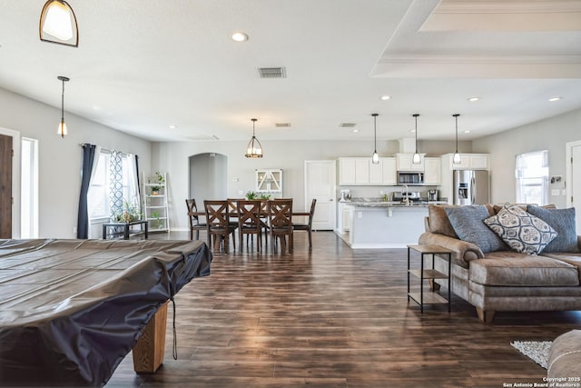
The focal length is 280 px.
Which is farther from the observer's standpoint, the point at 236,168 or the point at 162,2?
the point at 236,168

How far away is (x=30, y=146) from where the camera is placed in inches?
190

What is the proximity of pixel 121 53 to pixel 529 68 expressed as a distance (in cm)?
506

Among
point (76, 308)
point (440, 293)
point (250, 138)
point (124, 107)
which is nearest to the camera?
point (76, 308)

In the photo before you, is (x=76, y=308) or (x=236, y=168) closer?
(x=76, y=308)

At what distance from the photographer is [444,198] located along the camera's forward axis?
7.94 m

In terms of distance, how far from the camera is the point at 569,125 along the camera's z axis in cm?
548

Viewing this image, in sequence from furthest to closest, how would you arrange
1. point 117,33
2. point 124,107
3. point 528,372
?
point 124,107 > point 117,33 > point 528,372

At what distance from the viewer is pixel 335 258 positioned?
16.0 feet

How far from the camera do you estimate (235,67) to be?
11.6ft

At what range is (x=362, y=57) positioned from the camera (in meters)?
3.28

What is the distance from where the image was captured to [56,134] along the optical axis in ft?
17.3

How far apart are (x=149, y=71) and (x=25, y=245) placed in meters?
2.51

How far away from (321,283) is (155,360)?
2126 millimetres

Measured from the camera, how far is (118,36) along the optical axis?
2.81 metres

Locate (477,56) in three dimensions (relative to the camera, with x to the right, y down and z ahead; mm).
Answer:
(2417, -1767, 3668)

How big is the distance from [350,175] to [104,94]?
6042mm

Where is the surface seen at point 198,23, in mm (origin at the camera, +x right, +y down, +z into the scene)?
(-841, -1557, 2596)

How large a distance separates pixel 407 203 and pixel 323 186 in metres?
2.66

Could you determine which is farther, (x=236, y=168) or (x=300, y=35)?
(x=236, y=168)

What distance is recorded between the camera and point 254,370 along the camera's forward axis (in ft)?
6.02

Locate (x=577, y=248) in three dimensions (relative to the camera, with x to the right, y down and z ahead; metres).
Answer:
(3.10, 0.59, 3.07)

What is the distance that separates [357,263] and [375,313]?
6.28 feet
